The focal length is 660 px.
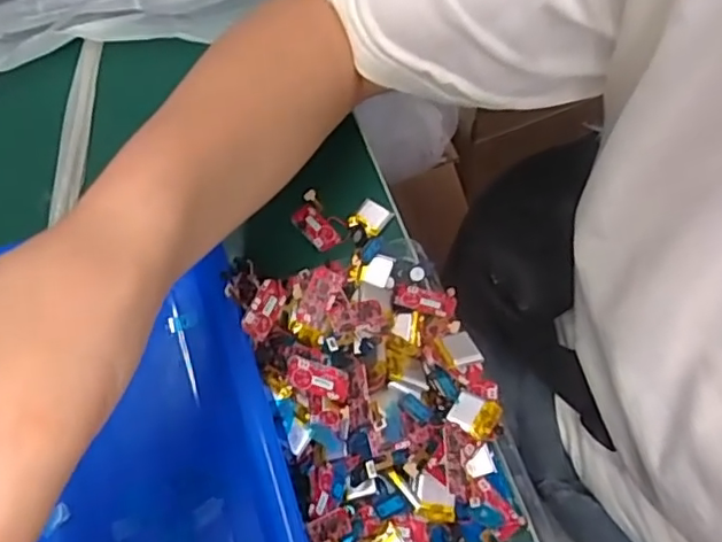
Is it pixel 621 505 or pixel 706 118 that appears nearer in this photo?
pixel 706 118

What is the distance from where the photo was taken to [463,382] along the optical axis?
0.320m

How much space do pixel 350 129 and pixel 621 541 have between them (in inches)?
12.10

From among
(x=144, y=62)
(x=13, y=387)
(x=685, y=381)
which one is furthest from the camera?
(x=144, y=62)

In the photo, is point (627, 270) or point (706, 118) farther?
point (627, 270)

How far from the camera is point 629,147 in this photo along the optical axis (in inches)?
11.26

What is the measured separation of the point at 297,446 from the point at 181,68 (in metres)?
0.246

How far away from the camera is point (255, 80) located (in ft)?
0.907

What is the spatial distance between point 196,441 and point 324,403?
0.208 ft

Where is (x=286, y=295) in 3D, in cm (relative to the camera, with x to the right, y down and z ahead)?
(-3.6, 1.2, 32.3)

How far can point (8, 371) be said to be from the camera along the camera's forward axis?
159mm

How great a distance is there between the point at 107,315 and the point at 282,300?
5.85 inches

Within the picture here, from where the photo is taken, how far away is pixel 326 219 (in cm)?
36.9

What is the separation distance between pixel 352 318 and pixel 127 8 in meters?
0.254

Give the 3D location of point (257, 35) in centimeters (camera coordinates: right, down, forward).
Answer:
(-4.7, -10.7, 29.9)

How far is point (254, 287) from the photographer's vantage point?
31.8 centimetres

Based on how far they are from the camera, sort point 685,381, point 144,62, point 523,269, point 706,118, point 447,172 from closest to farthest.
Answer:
point 706,118
point 685,381
point 144,62
point 523,269
point 447,172

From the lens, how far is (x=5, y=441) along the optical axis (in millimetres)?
154

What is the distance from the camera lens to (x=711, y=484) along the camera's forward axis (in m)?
0.280

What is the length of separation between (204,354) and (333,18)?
176 mm

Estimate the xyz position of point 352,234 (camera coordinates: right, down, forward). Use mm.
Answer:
(-4, -20, 362)

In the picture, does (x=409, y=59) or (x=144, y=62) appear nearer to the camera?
(x=409, y=59)

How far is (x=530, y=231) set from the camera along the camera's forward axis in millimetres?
447
